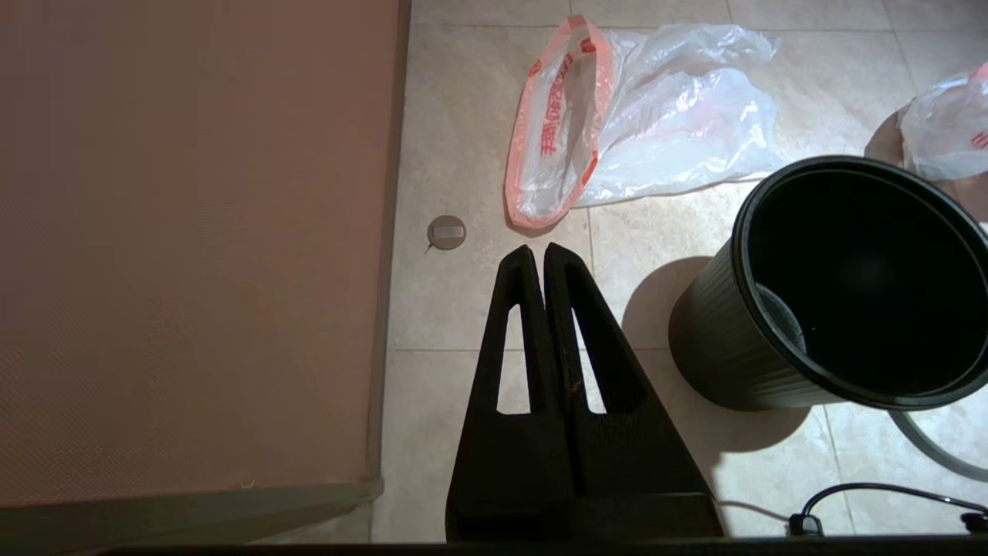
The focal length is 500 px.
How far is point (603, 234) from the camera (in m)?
0.791
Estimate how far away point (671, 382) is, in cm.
71.0
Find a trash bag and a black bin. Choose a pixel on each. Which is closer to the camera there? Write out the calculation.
Trash bag: pixel (646, 120), depth ~ 83.4 cm
Black bin: pixel (831, 310), depth ~ 64.9 cm
Compare the depths: 64.9 < 83.4
Closer: black bin
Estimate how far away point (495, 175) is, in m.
0.824
